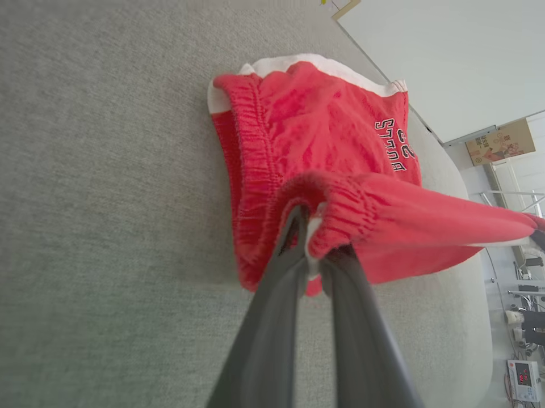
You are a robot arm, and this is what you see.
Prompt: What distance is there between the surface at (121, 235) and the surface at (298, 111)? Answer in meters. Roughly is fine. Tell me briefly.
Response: The estimated distance from the surface at (298, 111) to the surface at (121, 235) is 0.13 m.

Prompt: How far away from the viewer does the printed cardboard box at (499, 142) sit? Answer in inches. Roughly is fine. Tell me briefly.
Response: From the viewpoint of this photo, the printed cardboard box at (499, 142) is 92 in away.

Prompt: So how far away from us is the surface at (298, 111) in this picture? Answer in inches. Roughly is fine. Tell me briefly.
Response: The camera is separated from the surface at (298, 111) by 7 in.

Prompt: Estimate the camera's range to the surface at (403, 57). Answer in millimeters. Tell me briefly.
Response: Relative to the camera, the surface at (403, 57) sits at a depth of 1067 mm.

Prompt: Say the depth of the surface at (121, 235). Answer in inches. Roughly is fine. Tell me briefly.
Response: Looking through the camera, the surface at (121, 235) is about 5 in away.

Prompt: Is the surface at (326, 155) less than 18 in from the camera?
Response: yes

